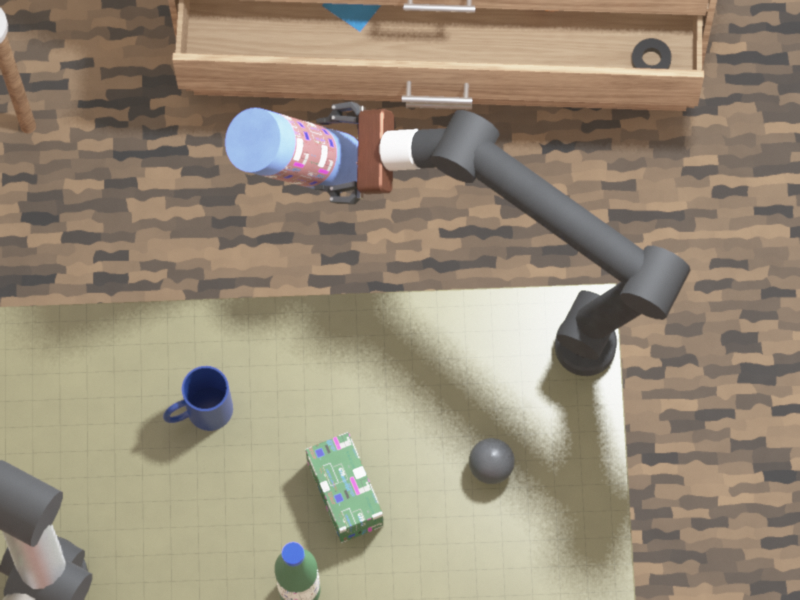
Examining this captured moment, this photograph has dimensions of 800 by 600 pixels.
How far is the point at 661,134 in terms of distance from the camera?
18.813 ft

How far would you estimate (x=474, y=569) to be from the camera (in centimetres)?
463.9

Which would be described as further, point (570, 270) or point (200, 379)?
point (570, 270)

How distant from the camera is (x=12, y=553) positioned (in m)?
4.282

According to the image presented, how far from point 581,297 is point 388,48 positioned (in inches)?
38.61

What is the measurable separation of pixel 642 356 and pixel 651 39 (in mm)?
563

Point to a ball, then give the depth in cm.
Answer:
[491, 461], 462.0 cm

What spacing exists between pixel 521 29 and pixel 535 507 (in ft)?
3.627

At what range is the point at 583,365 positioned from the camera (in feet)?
15.401

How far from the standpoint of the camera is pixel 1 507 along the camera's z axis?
4212 millimetres

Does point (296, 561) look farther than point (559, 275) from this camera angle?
No

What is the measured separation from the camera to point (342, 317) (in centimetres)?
475.7

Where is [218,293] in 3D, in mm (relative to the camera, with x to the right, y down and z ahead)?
(-318, -11, 5652)

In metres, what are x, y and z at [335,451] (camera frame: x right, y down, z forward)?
(-0.092, 0.217, 4.617)

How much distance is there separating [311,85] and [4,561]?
121.8cm

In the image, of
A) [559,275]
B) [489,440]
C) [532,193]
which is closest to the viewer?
[532,193]

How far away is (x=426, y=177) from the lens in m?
5.714

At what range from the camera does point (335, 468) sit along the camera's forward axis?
4609mm
